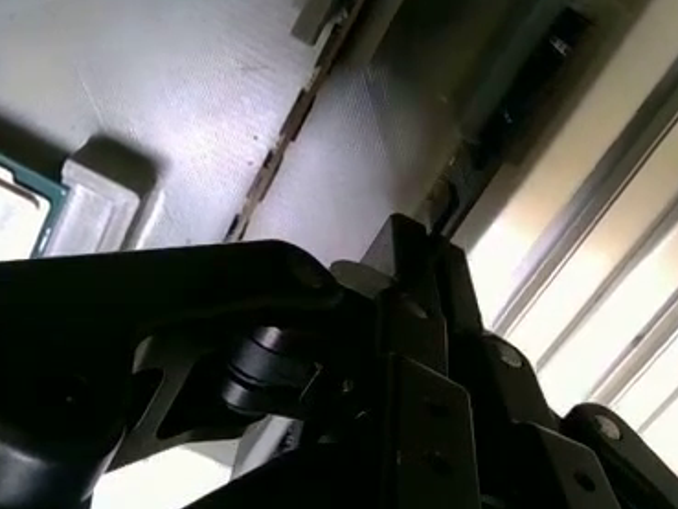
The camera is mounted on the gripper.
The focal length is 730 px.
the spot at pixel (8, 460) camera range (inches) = 2.7
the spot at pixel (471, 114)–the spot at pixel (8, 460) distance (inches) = 4.8
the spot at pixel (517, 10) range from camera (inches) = 6.0
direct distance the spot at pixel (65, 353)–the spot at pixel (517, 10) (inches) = 4.6
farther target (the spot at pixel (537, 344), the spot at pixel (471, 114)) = spot at pixel (537, 344)
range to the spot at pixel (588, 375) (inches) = 7.8
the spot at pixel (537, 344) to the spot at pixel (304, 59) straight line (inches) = 3.8
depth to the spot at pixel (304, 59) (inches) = 6.2
